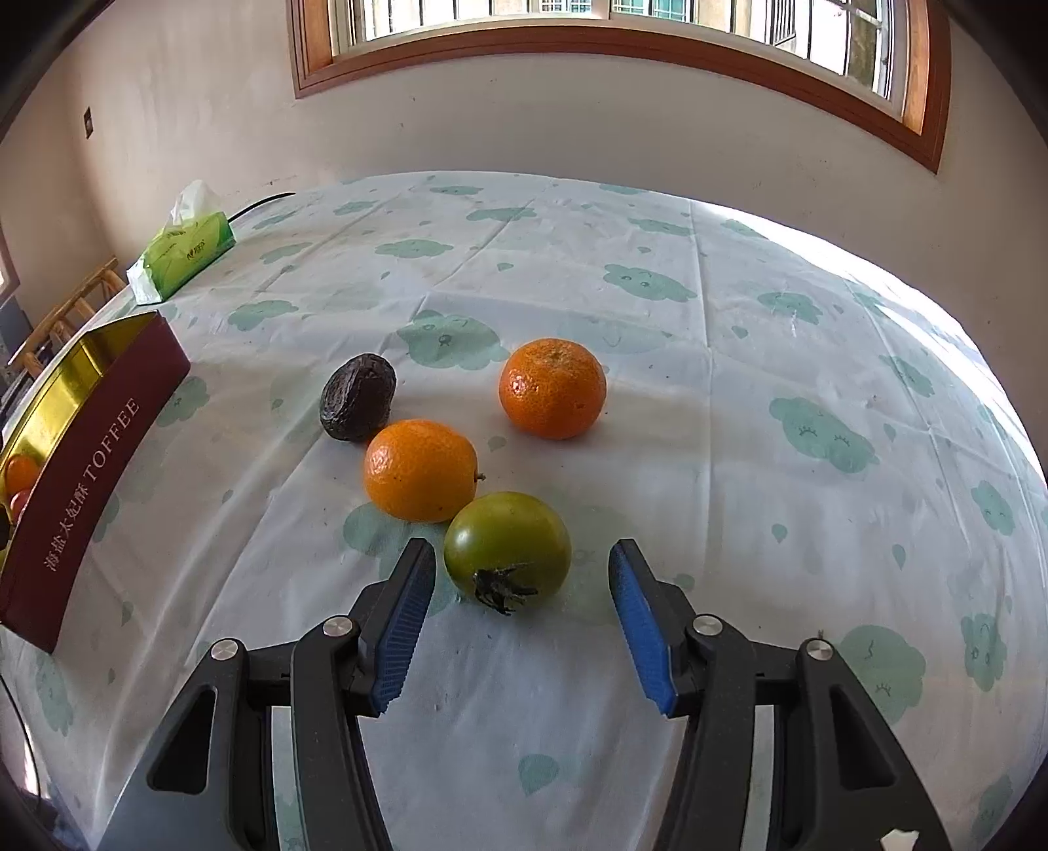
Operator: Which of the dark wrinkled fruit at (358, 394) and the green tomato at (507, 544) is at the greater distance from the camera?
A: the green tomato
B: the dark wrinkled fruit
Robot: B
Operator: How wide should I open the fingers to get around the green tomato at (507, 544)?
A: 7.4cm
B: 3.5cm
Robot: B
